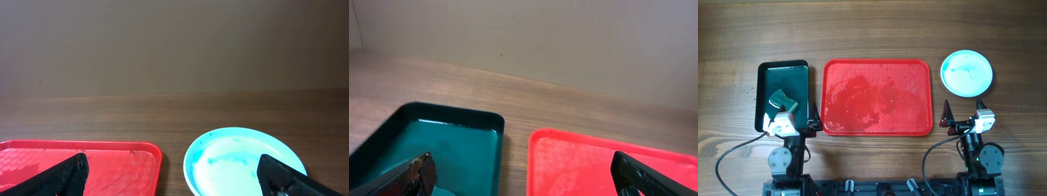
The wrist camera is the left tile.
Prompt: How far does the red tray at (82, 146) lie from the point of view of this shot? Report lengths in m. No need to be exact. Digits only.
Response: 0.39

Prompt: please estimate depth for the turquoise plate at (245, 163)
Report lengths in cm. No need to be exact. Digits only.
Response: 31

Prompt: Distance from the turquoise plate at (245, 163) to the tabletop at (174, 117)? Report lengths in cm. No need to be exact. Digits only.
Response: 22

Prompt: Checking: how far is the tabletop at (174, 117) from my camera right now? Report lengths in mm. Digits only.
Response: 487

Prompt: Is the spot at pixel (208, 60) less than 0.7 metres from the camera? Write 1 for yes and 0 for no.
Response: 1

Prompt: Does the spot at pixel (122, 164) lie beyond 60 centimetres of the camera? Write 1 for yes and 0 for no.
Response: 0

